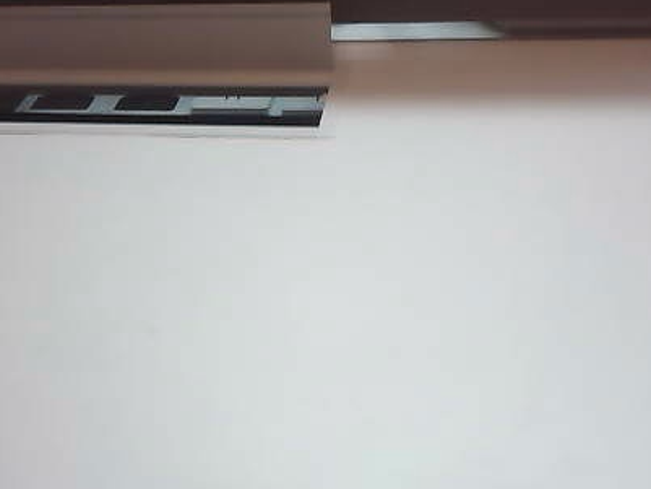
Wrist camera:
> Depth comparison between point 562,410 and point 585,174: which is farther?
point 585,174
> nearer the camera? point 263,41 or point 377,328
point 377,328
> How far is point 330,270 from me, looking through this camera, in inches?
18
